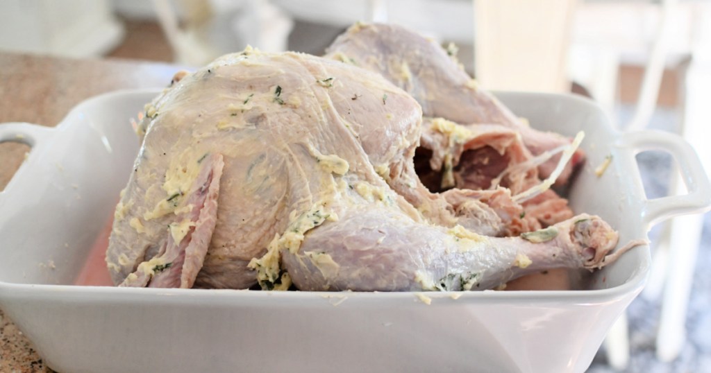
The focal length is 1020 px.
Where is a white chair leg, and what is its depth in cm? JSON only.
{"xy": [679, 285], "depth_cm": 156.1}
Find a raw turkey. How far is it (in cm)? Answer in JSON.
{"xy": [313, 191], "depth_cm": 81.3}
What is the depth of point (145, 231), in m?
0.833
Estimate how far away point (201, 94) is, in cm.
83.6
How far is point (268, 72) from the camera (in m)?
0.842
